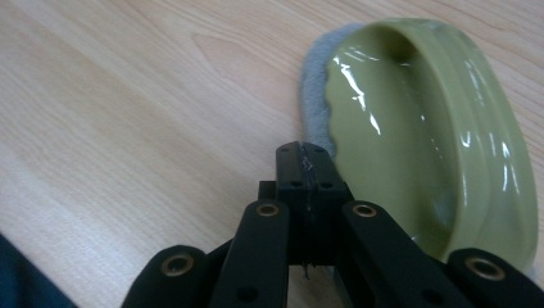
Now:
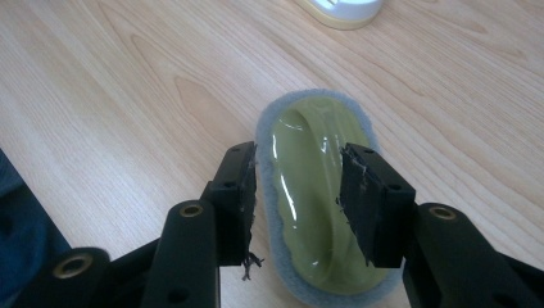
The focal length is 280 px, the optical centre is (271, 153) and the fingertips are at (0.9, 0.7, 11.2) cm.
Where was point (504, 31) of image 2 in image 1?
out of view
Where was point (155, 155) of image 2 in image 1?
[188, 139]
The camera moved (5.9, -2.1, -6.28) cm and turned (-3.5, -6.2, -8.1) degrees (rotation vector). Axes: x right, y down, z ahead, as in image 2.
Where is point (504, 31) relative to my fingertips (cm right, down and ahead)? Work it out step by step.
Match in image 1: out of view, so can't triangulate
Depth by eye ≈ 24.4 cm
Right of the camera ≈ 20.5 cm
Down from the camera ≈ -10.8 cm
Offset = (right, down, depth) − fingertips = (20.5, -10.8, 24.4) − (0.9, 0.7, 11.2) = (19.6, -11.5, 13.2) cm
Would the fingertips close on that exact spot? no
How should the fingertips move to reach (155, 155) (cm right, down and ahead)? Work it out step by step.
Match in image 1: (188, 139)
Lens distortion: small
With the camera's turn undone = (188, 139) rotated by (3.5, 6.2, 8.1) degrees = (223, 113)
Disparity in x = 223 − 155 = 68 px
Pixels from centre = 223 − 271 = -48 px
Depth = (focal length × move right − pixels from centre × move ahead) ÷ disparity = (280 × 5.9 − (-48) × (-6.28)) ÷ 68 = (1652 − 301.44) ÷ 68 = 1350.56 ÷ 68 = 19.9 cm
Right of the camera = (x − centre x) × depth ÷ focal length = (155 − 271) × 19.9 ÷ 280 = -8.2 cm
Down from the camera = (y − centre y) × depth ÷ focal length = (155 − 153) × 19.9 ÷ 280 = 0.1 cm
Offset = (right, down, depth) − fingertips = (-8.2, 0.1, 19.9) − (0.9, 0.7, 11.2) = (-9.1, -0.6, 8.7) cm
Would the fingertips close on that exact spot? no
